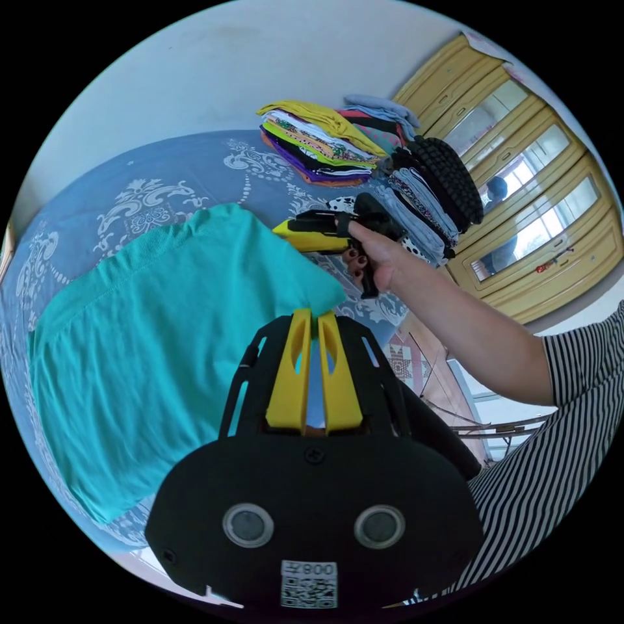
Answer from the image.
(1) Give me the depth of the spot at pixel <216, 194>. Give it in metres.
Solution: around 0.514 m
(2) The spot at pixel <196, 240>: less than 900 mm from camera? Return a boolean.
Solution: true
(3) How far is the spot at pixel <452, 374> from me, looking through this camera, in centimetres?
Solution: around 197.7 cm
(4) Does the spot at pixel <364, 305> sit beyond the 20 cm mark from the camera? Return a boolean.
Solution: true
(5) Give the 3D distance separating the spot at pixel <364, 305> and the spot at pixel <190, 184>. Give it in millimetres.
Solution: around 782 mm
